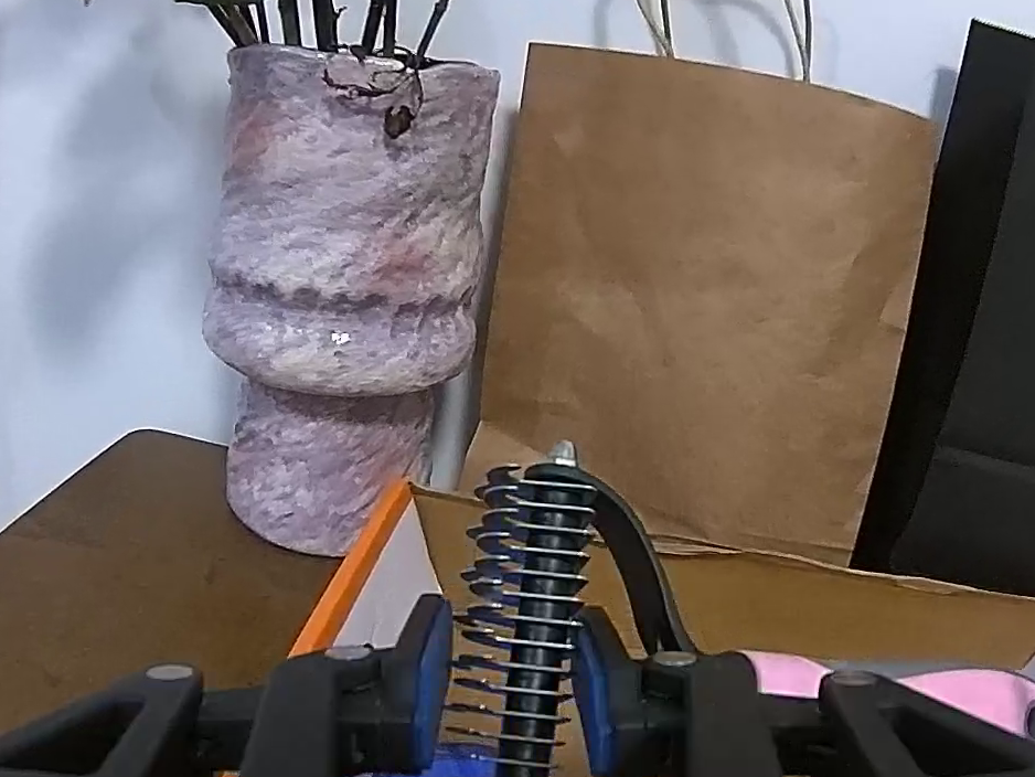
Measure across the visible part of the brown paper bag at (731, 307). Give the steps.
Real size ≈ 20.2 cm
Opposite edges: (497, 265), (901, 339)
Size in the image = √((901 − 497)² + (339 − 265)²) = 411 px
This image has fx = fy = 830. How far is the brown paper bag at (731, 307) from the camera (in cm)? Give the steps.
Distance from the camera = focal length × real size ÷ size in the image = 830 × 20.2 ÷ 411 = 40.8 cm
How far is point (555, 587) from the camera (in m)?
0.143
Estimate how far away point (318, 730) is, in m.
0.081
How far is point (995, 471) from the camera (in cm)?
32.8
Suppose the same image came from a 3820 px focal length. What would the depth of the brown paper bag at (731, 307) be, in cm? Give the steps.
Distance from the camera = focal length × real size ÷ size in the image = 3820 × 20.2 ÷ 411 = 187.7 cm
